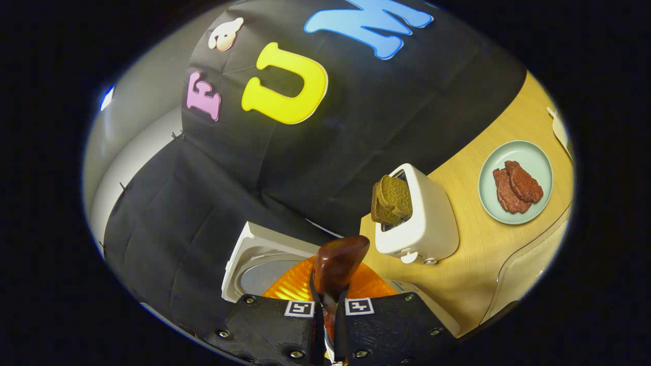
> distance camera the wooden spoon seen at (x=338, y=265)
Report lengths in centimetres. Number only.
7.6
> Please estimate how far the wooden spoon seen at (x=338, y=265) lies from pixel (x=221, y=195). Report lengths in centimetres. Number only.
106.9
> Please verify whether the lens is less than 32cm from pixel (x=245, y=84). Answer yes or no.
No
